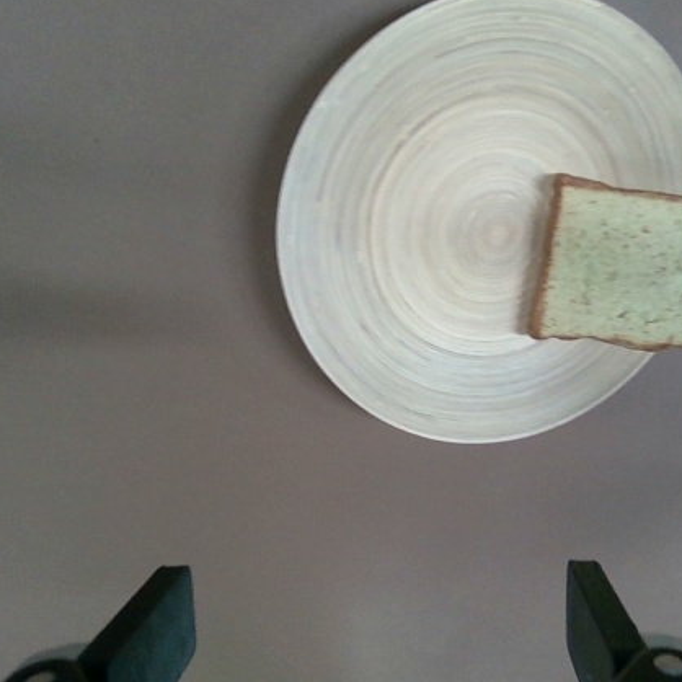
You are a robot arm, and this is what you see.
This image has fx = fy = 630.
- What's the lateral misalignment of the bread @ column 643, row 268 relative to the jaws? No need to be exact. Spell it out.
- Sixteen centimetres right.
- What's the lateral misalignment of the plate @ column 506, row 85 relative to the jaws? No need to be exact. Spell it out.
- Six centimetres right.
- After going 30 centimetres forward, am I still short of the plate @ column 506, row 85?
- No.
